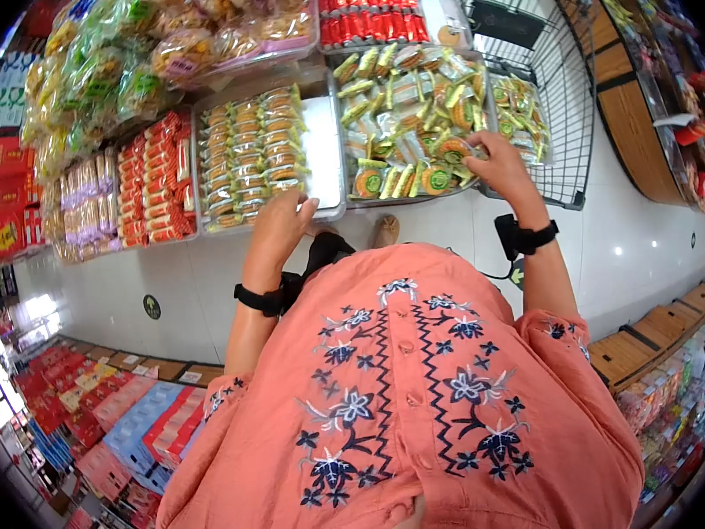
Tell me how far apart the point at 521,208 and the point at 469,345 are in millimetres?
226

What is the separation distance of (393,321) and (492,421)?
12.3cm

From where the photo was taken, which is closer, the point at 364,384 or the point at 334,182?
the point at 364,384

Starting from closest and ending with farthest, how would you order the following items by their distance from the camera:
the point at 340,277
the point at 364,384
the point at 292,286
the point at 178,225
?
the point at 364,384 < the point at 340,277 < the point at 292,286 < the point at 178,225

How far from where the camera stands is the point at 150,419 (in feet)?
3.079

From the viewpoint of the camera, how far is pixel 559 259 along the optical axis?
298 millimetres

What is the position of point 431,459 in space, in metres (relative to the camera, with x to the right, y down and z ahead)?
(0.042, 0.104, 0.113)

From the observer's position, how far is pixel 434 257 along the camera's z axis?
0.349 m

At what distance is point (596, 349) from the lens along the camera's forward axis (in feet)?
4.113

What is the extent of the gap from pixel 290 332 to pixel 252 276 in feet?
0.437

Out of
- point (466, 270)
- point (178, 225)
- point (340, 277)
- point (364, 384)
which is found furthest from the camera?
point (178, 225)

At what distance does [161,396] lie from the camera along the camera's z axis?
1132 millimetres

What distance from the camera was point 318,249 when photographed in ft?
4.473

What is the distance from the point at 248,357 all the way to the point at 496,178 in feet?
1.397

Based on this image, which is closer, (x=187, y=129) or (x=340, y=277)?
(x=340, y=277)

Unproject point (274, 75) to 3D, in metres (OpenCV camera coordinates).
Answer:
(-0.161, -0.390, 0.443)

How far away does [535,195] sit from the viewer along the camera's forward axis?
0.992 feet

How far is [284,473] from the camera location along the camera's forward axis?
0.417 ft

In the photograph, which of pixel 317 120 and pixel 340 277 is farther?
pixel 317 120

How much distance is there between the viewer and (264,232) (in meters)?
0.367

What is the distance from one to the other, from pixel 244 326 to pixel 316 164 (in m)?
0.342

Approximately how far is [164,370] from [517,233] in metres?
1.981

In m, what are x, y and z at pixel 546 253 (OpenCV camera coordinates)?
(0.261, -0.014, 0.296)
